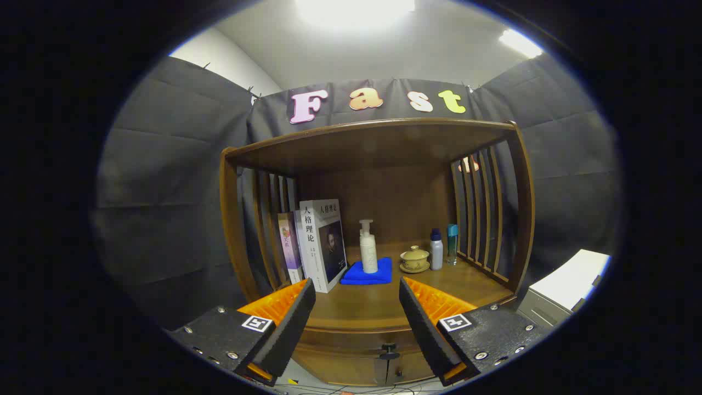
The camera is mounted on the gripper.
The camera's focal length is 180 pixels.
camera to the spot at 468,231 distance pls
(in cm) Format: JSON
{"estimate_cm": 44.5}
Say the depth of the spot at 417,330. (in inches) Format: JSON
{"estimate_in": 3.0}
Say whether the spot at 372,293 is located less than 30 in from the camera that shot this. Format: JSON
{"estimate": true}
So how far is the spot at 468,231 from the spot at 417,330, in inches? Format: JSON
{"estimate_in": 18.5}
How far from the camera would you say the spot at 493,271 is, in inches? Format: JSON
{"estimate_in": 11.7}
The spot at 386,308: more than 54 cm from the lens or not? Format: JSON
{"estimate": false}
